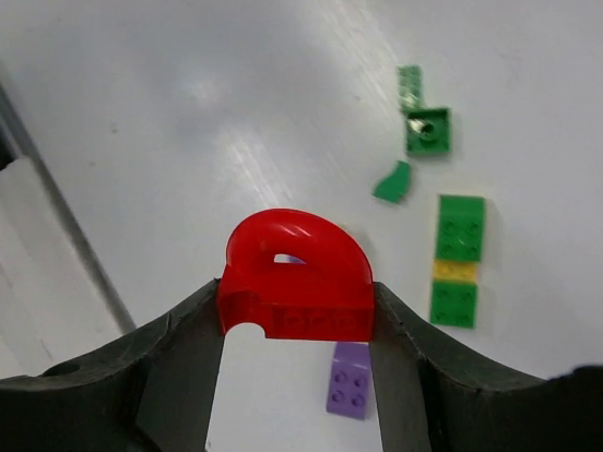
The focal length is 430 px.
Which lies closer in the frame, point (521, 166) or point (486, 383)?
point (486, 383)

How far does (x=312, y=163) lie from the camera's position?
0.353 meters

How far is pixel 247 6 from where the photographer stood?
0.361 m

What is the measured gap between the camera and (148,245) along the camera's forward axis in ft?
1.296

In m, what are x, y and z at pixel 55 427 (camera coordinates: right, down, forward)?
(-0.031, 0.025, 0.053)

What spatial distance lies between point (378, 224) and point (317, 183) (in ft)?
0.196

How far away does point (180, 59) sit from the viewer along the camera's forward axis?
1.241 ft

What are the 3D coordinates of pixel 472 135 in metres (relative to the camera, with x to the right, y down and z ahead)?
(0.129, -0.068, 0.321)

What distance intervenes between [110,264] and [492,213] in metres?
0.338

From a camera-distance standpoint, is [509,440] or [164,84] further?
[164,84]

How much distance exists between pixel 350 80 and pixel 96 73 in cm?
23.7

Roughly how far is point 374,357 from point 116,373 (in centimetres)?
8.0

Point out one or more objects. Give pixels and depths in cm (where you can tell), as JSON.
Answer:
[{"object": "red half-round lego", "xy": [295, 263]}, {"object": "purple brick", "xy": [349, 379], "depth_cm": 33.4}]

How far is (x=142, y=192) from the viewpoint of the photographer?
0.394 meters

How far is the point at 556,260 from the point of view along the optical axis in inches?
12.19

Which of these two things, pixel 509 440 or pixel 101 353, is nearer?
pixel 509 440

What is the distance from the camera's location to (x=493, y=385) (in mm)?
60

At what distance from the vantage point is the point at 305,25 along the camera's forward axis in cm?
34.9
